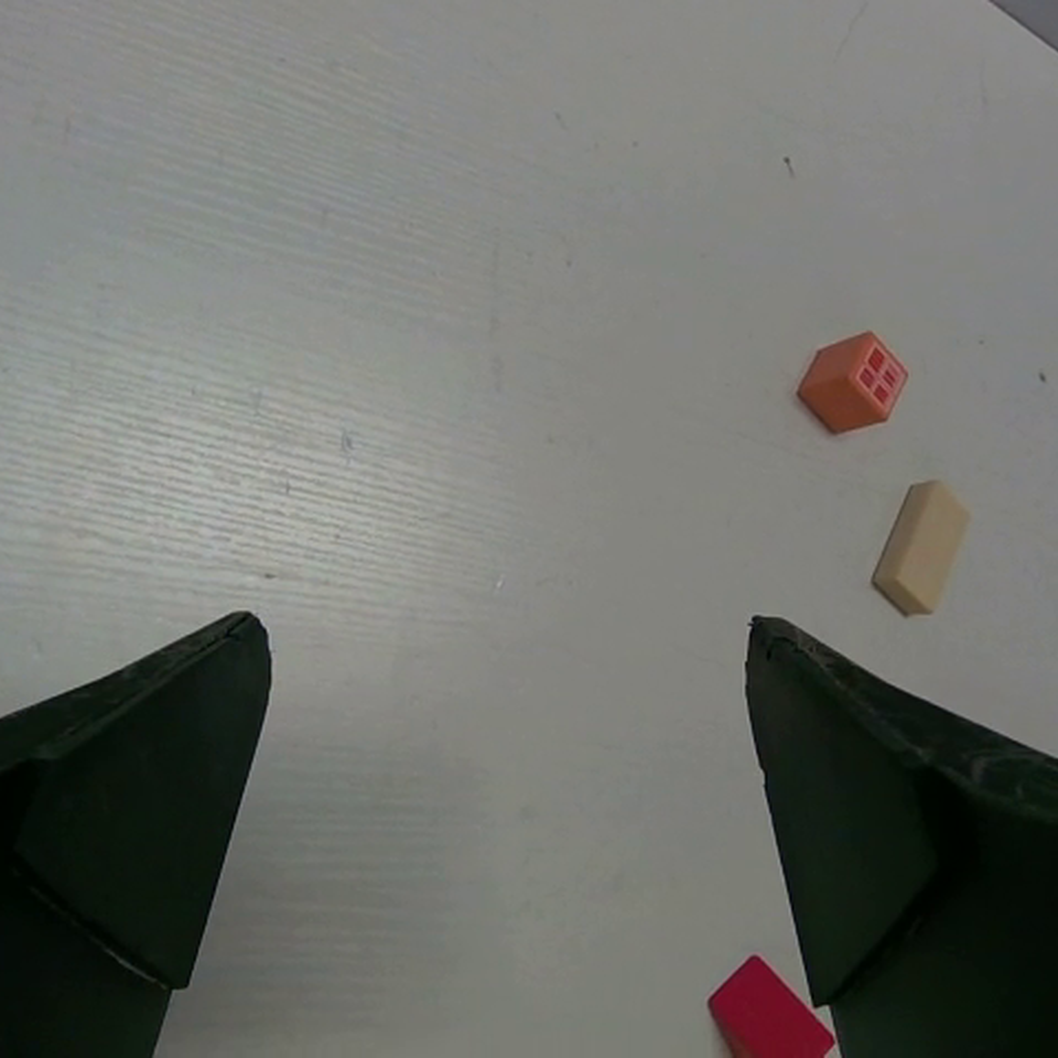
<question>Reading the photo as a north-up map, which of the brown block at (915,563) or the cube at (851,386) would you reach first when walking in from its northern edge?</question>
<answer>the cube</answer>
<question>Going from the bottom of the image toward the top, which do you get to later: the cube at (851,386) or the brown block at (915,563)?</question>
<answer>the cube</answer>
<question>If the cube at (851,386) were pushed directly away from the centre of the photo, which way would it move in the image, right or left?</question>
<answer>right</answer>
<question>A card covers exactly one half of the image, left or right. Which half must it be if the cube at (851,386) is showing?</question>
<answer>left</answer>
